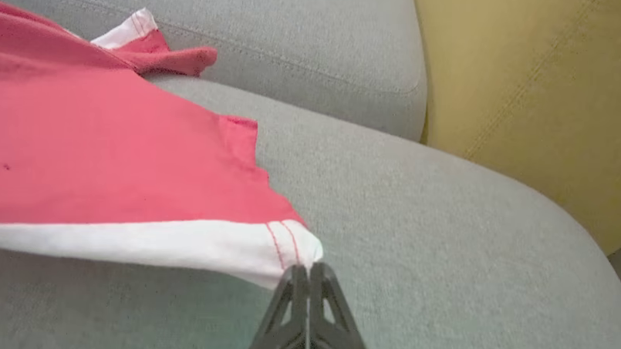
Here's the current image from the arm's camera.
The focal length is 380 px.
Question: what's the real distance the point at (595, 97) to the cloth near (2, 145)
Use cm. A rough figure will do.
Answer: Approximately 44 centimeters.

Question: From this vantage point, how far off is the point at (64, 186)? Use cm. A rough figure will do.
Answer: The depth is 17 centimeters.

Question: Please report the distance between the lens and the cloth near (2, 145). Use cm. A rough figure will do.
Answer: Estimated at 18 centimeters.

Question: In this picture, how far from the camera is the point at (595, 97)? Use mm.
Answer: Depth: 355 millimeters.

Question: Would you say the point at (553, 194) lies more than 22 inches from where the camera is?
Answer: No.

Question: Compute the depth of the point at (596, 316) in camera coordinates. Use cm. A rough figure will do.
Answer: Roughly 25 centimeters.

